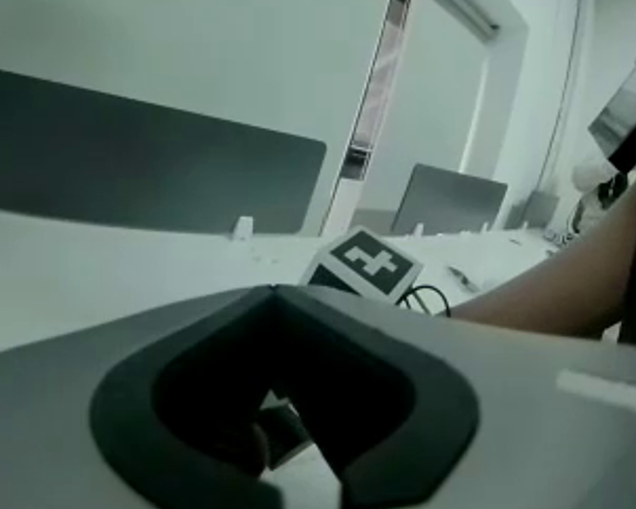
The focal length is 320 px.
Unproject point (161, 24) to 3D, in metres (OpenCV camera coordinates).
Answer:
(-0.332, -0.464, 0.492)

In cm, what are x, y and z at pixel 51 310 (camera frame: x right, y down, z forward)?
(-32.3, 9.5, 33.8)

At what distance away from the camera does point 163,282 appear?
0.48 metres

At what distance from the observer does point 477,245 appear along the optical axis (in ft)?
4.09

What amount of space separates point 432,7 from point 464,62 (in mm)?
343

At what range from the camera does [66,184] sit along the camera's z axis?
439 millimetres

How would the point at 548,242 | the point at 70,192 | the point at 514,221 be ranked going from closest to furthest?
the point at 70,192
the point at 548,242
the point at 514,221

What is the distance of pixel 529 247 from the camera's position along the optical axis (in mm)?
1481

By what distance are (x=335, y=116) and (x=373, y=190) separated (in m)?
0.38

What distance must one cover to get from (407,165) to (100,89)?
111.1cm

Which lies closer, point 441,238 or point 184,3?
point 184,3

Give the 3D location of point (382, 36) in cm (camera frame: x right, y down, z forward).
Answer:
(26.0, -77.2, 96.7)

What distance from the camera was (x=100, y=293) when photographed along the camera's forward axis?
0.40 meters

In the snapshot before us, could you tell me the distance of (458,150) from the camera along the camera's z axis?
1437mm

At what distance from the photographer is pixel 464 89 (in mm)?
1275

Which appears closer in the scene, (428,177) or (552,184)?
(428,177)

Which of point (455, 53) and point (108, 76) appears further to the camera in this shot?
point (455, 53)

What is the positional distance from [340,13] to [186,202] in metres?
0.68

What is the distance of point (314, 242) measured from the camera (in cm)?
81.8

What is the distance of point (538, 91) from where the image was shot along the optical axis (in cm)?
146.5

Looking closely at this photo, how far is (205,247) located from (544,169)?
2379 mm

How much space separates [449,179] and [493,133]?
60.4 centimetres

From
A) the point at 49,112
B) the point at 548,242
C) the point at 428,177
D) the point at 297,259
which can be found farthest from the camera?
the point at 548,242
